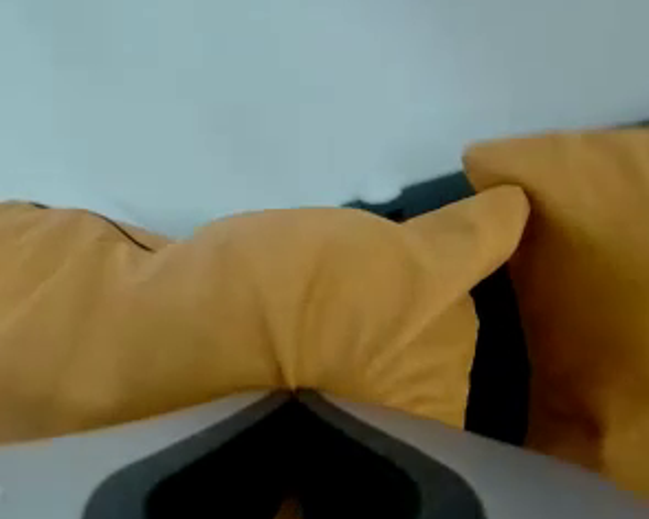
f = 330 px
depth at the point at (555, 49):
8.6 inches.
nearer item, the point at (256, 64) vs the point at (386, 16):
The point at (386, 16).
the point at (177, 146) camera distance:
13.6 inches.
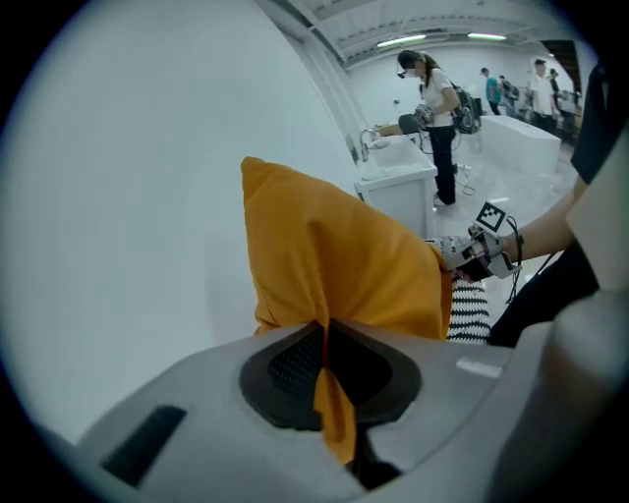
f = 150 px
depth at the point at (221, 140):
8.7 inches.
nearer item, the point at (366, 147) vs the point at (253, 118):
The point at (253, 118).
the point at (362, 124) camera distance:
86.9 inches.
